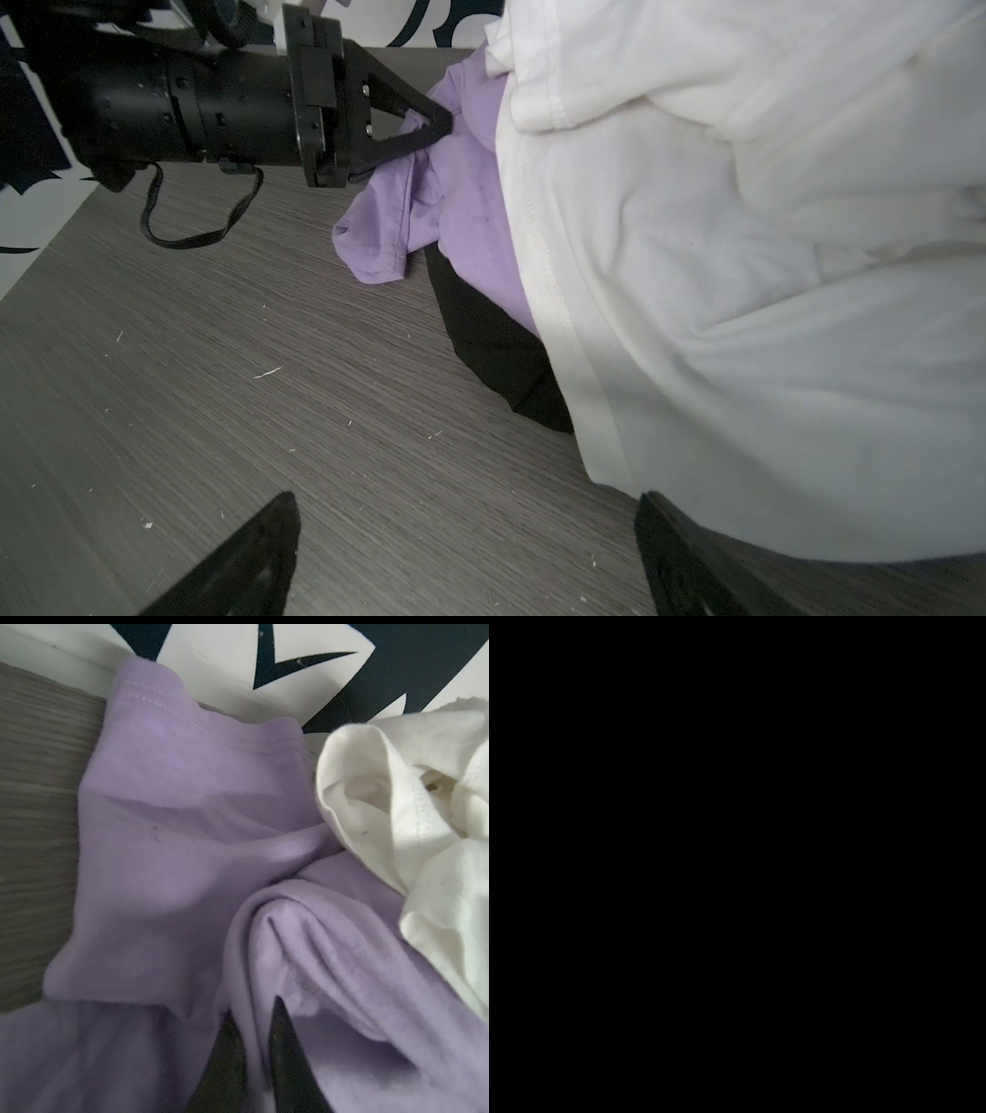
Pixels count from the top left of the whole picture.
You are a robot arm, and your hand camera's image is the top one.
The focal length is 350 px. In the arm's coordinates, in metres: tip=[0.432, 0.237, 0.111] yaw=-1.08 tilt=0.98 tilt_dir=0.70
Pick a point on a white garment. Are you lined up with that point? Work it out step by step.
White garment: at (747, 266)
Where the gripper would land if it went straight down: (531, 501)
Error right in the picture ≈ 0.091 m
Error up in the picture ≈ 0.066 m
Picture right, in the arm's axes = (cos(yaw), sin(yaw)) = (cos(-1.08), sin(-1.08)) = (0.471, -0.882)
Picture up, in the arm's axes = (-sin(yaw), cos(yaw)) = (0.882, 0.471)
Move = error right * picture right + error up * picture up = 0.091 * (0.471, -0.882) + 0.066 * (0.882, 0.471) = (0.101, -0.049) m
Goal = tip + move = (0.432, 0.237) + (0.101, -0.049) = (0.533, 0.188) m
Length of the move = sqrt(0.101^2 + (-0.049)^2) = 0.112 m
Lined up (within 0.02 m)? 0.112 >= 0.02, so no
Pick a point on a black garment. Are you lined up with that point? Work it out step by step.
Black garment: at (490, 342)
Where the gripper would land if it went straight down: (531, 501)
Error right in the picture ≈ -0.011 m
Error up in the picture ≈ 0.069 m
Picture right, in the arm's axes = (cos(yaw), sin(yaw)) = (cos(-1.08), sin(-1.08)) = (0.471, -0.882)
Picture up, in the arm's axes = (-sin(yaw), cos(yaw)) = (0.882, 0.471)
Move = error right * picture right + error up * picture up = -0.011 * (0.471, -0.882) + 0.069 * (0.882, 0.471) = (0.056, 0.042) m
Goal = tip + move = (0.432, 0.237) + (0.056, 0.042) = (0.488, 0.279) m
Length of the move = sqrt(0.056^2 + 0.042^2) = 0.070 m
Lined up (within 0.02 m)? 0.070 >= 0.02, so no
